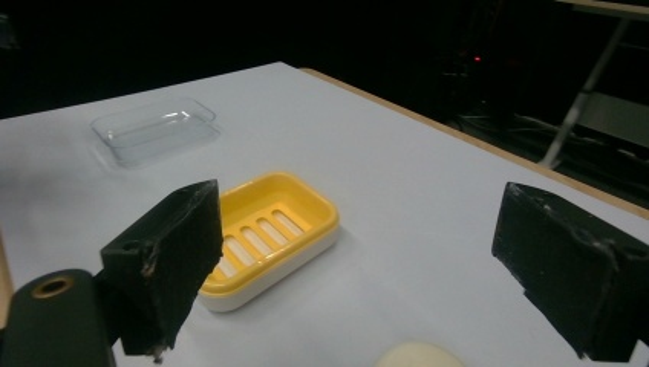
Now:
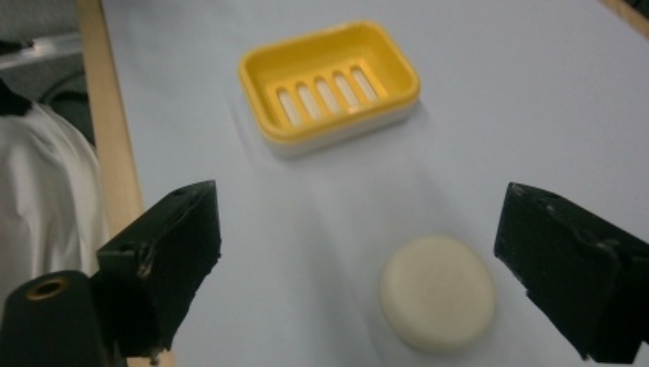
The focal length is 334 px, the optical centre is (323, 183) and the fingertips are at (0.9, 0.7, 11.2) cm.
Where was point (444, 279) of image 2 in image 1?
out of view
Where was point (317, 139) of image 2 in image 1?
[258, 283]
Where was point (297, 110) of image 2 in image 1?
[230, 262]
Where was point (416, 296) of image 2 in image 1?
out of view
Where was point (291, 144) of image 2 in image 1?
[232, 294]
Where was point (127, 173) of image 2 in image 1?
out of view
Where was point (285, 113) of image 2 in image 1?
[218, 268]
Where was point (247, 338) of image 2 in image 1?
out of view
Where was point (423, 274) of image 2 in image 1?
out of view
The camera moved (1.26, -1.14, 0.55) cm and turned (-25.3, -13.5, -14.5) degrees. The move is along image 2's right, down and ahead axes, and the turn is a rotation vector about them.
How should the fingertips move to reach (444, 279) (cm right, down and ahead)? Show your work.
In image 1: out of view, so can't triangulate
Depth by eye ≈ 19.0 cm
Right of the camera = (x − centre x) × depth / focal length = (444 − 323) × 19.0 / 334 = 6.9 cm
Down from the camera = (y − centre y) × depth / focal length = (279 − 183) × 19.0 / 334 = 5.5 cm
From the fingertips = (right, down, depth) − fingertips = (6.9, 5.5, 19.0) − (0.9, 0.7, 11.2) = (6.0, 4.8, 7.8) cm
Between the fingers? no
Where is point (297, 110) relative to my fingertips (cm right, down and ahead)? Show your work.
In image 1: (230, 262)
Lens distortion: small, but there's too little parallax to triangulate reliably
Depth by eye ≈ 27.4 cm
Right of the camera = (x − centre x) × depth / focal length = (297 − 323) × 27.4 / 334 = -2.1 cm
Down from the camera = (y − centre y) × depth / focal length = (110 − 183) × 27.4 / 334 = -6.0 cm
From the fingertips = (right, down, depth) − fingertips = (-2.1, -6.0, 27.4) − (0.9, 0.7, 11.2) = (-3.0, -6.7, 16.2) cm
Between the fingers? no
